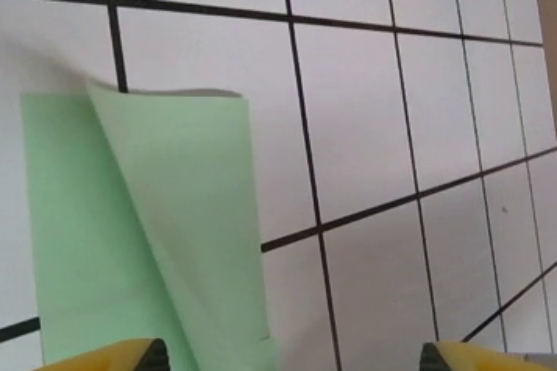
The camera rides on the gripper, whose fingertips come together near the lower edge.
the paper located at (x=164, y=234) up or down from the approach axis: Down
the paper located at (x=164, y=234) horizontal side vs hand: Left
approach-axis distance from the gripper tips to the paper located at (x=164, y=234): 11.5 centimeters
